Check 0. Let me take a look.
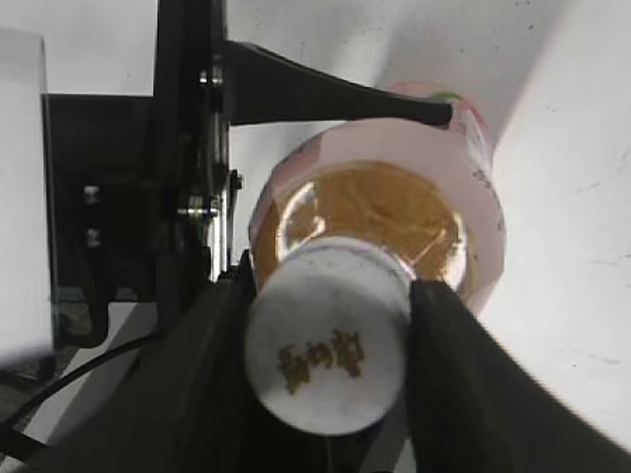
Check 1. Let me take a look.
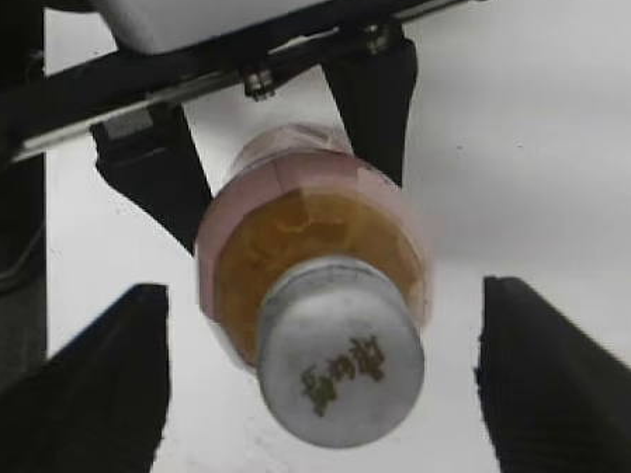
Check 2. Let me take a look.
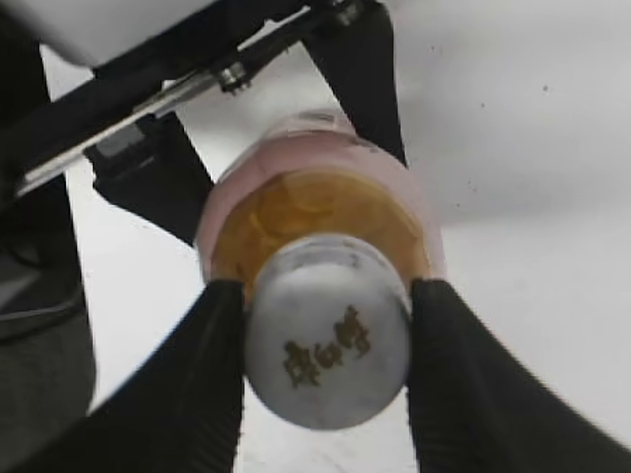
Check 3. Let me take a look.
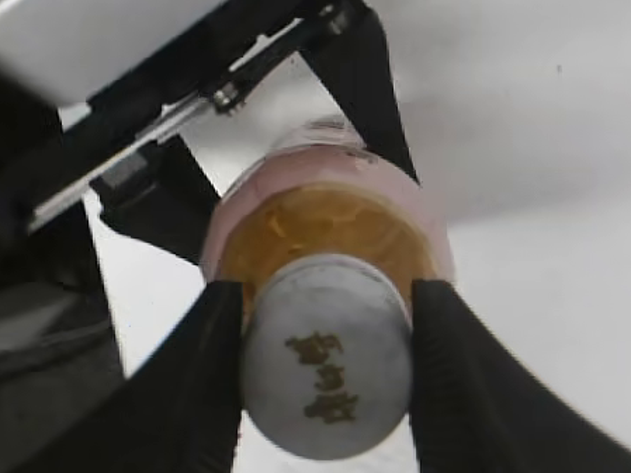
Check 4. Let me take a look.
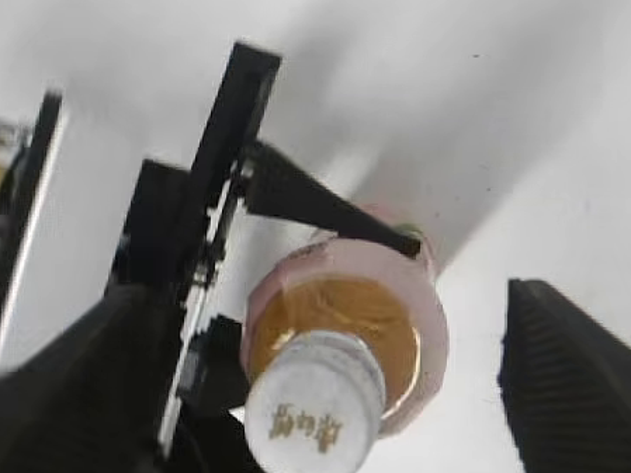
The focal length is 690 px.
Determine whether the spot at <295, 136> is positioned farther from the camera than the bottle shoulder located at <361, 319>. Yes
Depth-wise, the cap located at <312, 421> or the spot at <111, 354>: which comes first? spot at <111, 354>
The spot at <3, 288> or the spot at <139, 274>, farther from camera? spot at <139, 274>
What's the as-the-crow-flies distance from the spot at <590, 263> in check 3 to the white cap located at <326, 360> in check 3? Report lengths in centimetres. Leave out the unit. 25.8
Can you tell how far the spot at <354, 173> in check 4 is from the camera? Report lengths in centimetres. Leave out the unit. 36.5
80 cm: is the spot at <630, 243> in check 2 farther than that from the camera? No
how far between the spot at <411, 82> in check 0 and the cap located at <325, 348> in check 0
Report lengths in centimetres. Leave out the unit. 22.1
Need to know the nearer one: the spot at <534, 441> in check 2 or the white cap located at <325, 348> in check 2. spot at <534, 441> in check 2
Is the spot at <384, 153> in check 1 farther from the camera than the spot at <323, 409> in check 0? Yes
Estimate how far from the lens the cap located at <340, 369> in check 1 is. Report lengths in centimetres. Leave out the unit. 11.7
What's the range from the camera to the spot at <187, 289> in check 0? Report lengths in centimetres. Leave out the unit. 21.4
